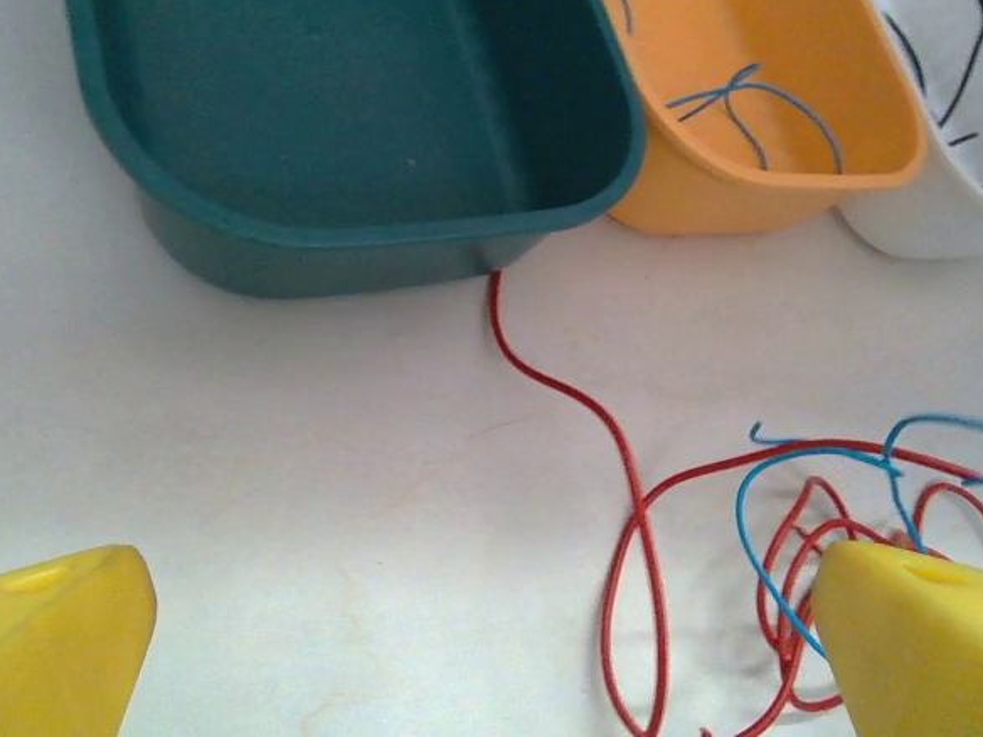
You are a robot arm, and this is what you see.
Toward the teal bin near 340,110: does the orange bin near 707,4 go closer to the camera or farther from the camera? Answer: Closer.
To close up the space between the gripper and the teal bin near 340,110, which way should the gripper move sideways? Answer: Left.
To bring the orange bin near 707,4 to the teal bin near 340,110, is the motion to the right or to the left in the image? Answer: Left.
